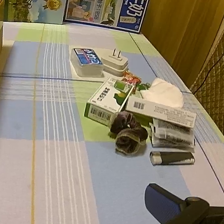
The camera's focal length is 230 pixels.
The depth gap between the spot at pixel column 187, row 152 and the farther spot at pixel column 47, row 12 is 29.7 centimeters.
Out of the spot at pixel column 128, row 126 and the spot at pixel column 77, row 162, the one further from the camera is the spot at pixel column 128, row 126.
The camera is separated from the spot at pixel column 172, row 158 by 35.6 centimeters.
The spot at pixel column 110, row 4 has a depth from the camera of 74.1 centimeters.
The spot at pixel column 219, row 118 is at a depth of 94.4 centimeters.
